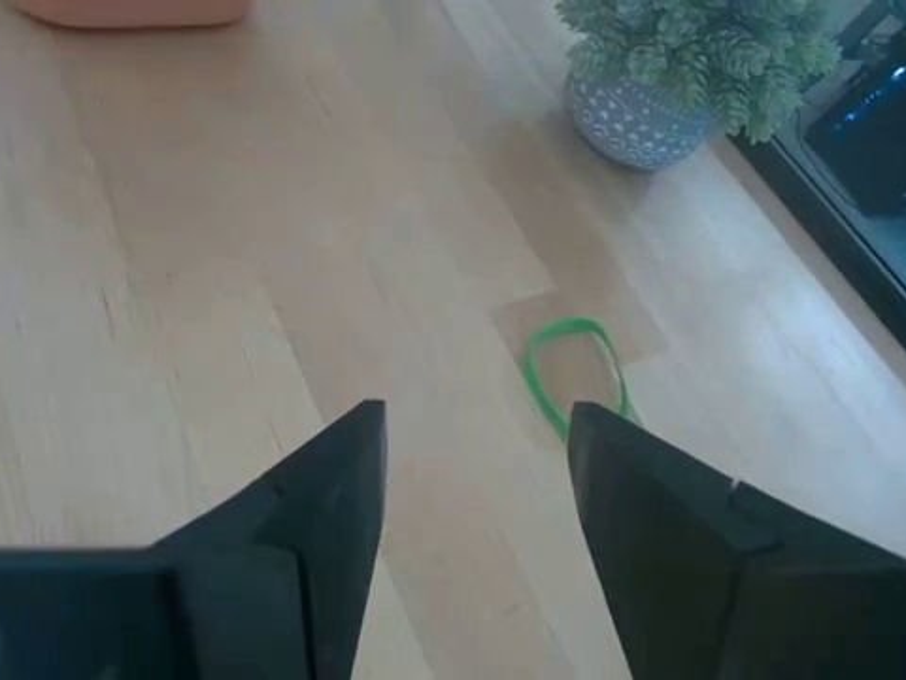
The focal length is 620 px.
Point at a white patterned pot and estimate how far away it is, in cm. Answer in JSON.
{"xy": [635, 125], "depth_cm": 34.5}
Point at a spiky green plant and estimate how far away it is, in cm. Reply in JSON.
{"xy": [731, 53], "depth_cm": 29.4}
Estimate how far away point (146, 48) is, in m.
0.292
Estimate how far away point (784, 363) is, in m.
0.344
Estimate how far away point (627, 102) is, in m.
0.336
